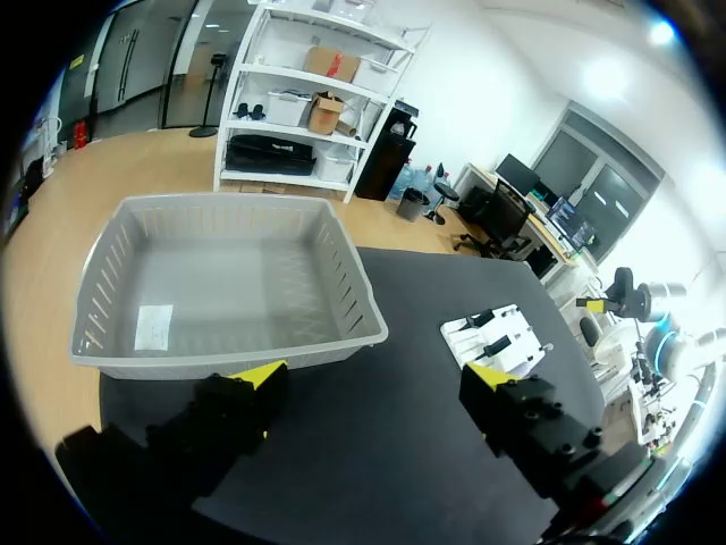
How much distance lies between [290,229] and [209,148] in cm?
258.4

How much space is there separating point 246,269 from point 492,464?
45.6cm

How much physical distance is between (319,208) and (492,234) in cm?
207.0

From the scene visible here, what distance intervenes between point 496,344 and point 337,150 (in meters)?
2.022

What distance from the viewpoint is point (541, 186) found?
257.3cm

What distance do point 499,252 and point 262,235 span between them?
2.308 meters

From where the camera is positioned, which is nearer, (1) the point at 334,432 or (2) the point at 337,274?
(1) the point at 334,432

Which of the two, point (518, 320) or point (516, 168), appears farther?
point (516, 168)

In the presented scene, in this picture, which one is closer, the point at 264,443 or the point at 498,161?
the point at 264,443

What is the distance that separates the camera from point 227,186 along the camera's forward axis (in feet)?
5.019

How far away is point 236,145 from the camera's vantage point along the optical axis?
1.388 metres

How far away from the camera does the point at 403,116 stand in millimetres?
1765

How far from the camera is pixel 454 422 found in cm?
26.8

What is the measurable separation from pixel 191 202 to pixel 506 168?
10.642 ft

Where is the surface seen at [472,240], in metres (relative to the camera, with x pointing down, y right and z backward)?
(-0.413, 1.087, -2.458)

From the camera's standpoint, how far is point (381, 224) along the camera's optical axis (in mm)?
2050

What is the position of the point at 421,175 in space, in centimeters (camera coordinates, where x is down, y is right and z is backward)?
(-109.1, 50.8, -235.5)

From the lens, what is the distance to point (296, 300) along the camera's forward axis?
0.308 meters

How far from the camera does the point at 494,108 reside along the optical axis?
200.9cm

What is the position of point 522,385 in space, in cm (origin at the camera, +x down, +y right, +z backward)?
(4.0, 5.6, -7.0)

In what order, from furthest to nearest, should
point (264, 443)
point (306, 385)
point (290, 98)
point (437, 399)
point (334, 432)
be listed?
point (290, 98) > point (437, 399) > point (306, 385) > point (334, 432) > point (264, 443)

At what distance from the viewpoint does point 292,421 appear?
201 millimetres

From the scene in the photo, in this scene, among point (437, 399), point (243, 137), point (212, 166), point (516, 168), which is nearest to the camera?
point (437, 399)
